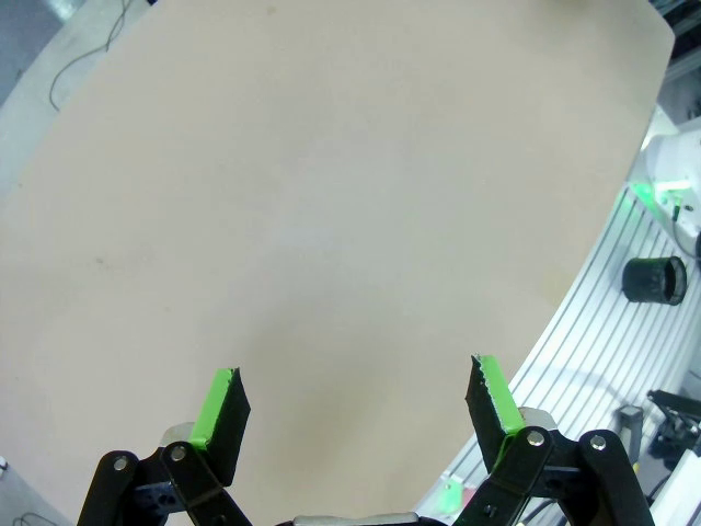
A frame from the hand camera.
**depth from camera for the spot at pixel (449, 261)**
401 mm or so.

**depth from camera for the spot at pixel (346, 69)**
393 mm or so.

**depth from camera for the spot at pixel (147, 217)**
364 mm or so.

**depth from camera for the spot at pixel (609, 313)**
585 mm or so.

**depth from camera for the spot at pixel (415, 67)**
402 mm or so.

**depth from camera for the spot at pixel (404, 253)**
396 mm or so.

